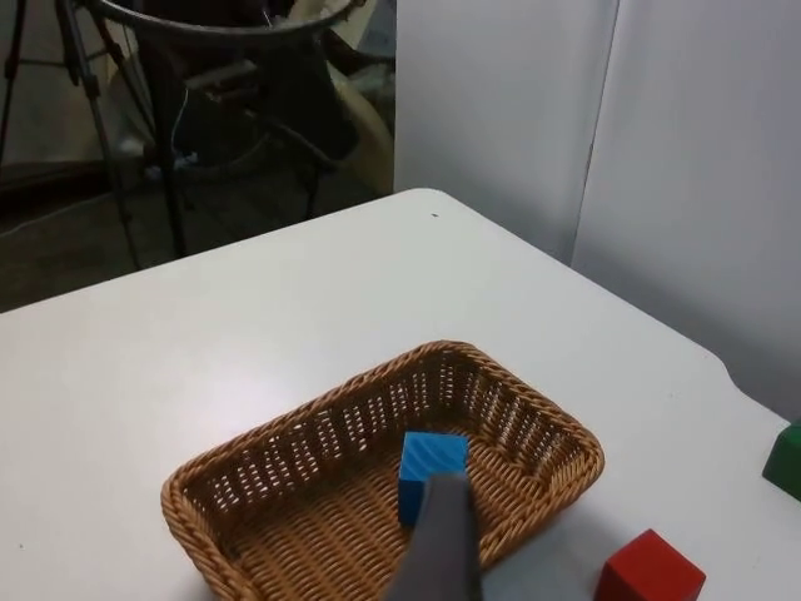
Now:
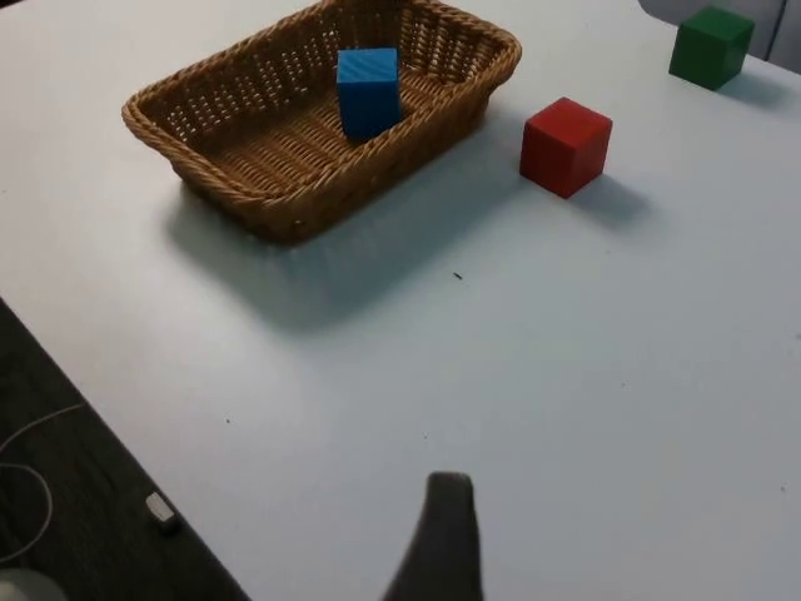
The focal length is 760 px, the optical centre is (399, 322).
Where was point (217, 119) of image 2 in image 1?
[264, 487]
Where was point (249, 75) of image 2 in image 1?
[307, 439]
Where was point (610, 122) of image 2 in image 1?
[703, 576]
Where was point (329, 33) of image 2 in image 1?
[398, 390]
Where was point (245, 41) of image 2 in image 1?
[309, 406]
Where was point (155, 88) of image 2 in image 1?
[204, 460]
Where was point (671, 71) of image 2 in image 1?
[765, 475]
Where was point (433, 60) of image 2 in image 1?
[504, 433]
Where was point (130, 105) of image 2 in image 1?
[172, 485]
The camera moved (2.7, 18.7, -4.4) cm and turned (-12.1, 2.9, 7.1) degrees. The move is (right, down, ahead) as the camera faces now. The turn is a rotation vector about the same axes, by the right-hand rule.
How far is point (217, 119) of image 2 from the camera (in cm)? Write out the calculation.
Same point in image 1: (264, 487)
Lens distortion: small
Without the rotation = (264, 487) rotated by (12.1, -2.9, -7.1) degrees = (239, 343)
Parallax in y = 343 - 119 = 224 px
Pixels from centre = 343 - 322 = 21 px
Depth = (focal length * move down - pixels from centre * move ahead) / parallax = (760 * 18.7 - 21 * (-4.4)) / 224 = (14212 - (-92.4)) / 224 = 14304.4 / 224 = 63.9 cm
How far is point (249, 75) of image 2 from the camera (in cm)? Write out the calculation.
Same point in image 1: (307, 439)
Lens distortion: small
Without the rotation = (307, 439) rotated by (12.1, -2.9, -7.1) degrees = (274, 291)
Parallax in y = 291 - 75 = 216 px
Pixels from centre = 291 - 322 = -31 px
Depth = (focal length * move down - pixels from centre * move ahead) / parallax = (760 * 18.7 - (-31) * (-4.4)) / 216 = (14212 - 136.4) / 216 = 14075.6 / 216 = 65.2 cm
